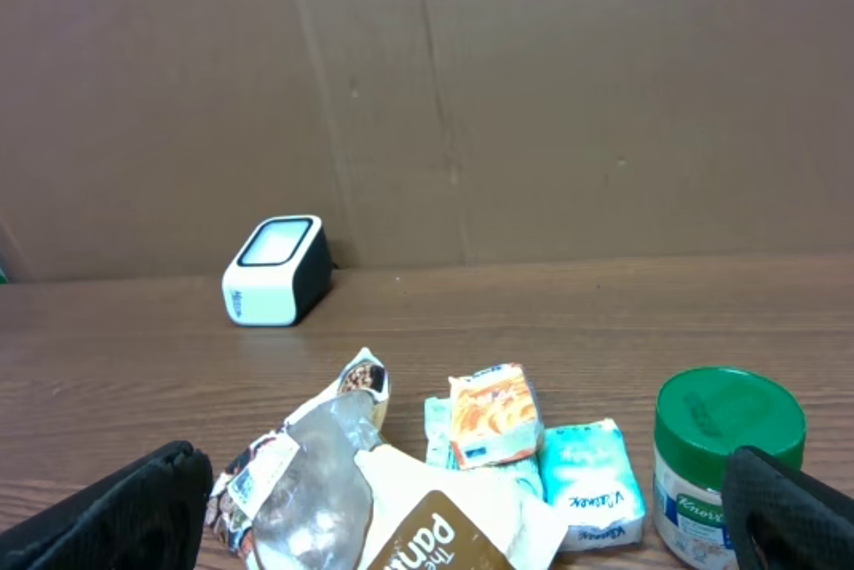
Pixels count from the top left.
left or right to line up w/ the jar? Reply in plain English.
Relative to the gripper, the jar is on the right.
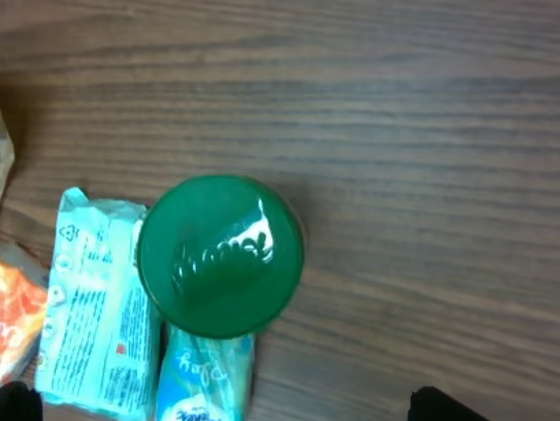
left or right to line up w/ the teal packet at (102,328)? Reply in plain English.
Relative to the gripper, the teal packet at (102,328) is on the left.
